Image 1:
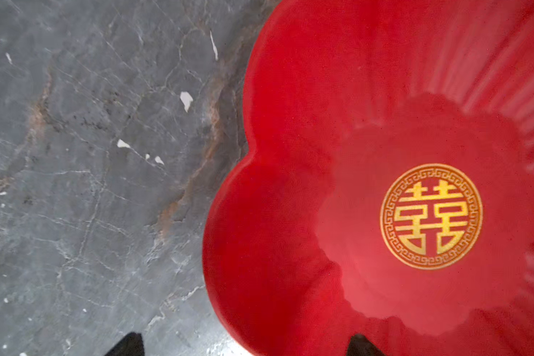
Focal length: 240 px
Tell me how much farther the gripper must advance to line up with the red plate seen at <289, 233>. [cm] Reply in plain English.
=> In the gripper's forward direction, the gap from the tips to the red plate seen at <289, 233> measures 5.0 cm.
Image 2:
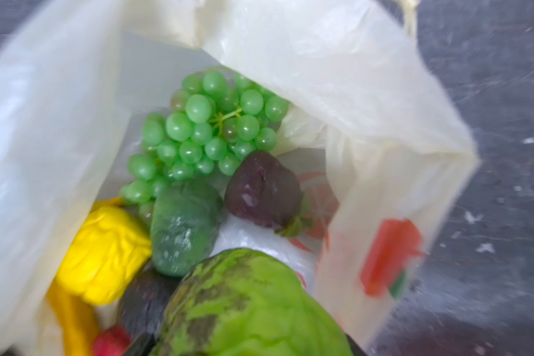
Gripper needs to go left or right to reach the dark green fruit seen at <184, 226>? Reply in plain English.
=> Relative to my fingers, the dark green fruit seen at <184, 226> is on my left.
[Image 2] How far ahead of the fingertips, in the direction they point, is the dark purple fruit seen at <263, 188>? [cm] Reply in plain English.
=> Looking down the gripper's axis, the fingertips are behind the dark purple fruit seen at <263, 188> by 9.5 cm.
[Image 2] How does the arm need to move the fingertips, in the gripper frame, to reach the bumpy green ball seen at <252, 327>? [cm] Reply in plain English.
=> Relative to the jaws and in their own frame, the bumpy green ball seen at <252, 327> is 0.2 cm to the right, 3.5 cm up and 2.0 cm back.
